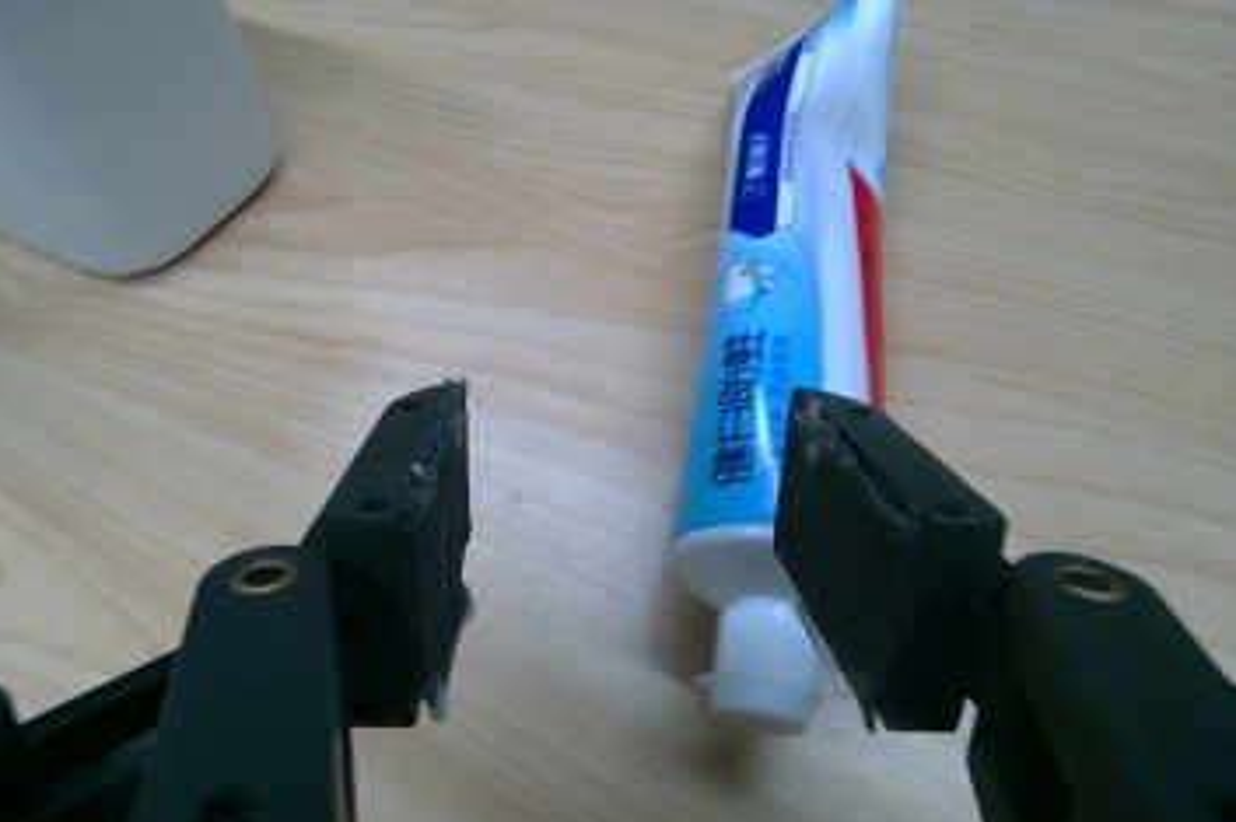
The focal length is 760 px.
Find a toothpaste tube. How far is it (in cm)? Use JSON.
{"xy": [793, 313], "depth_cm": 14.2}
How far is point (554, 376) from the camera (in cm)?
18.5
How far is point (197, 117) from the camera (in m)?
0.19
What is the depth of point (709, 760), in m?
0.14
